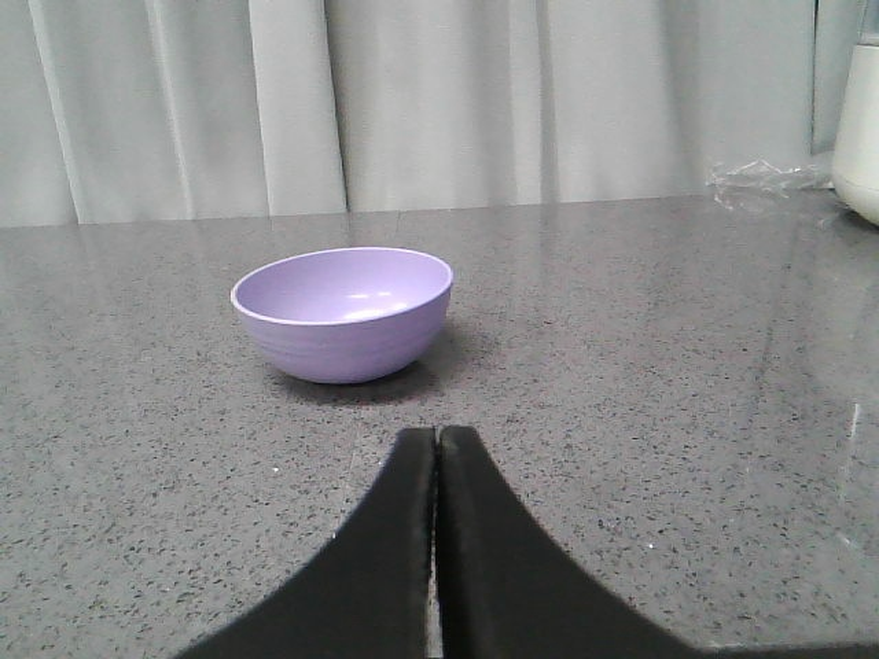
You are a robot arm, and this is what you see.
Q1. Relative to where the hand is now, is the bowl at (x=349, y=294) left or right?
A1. From what I can see, left.

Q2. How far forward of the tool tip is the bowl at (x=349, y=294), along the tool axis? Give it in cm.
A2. Looks like 34.4 cm.

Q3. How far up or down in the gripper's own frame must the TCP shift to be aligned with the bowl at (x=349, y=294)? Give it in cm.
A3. It's 9.2 cm down.

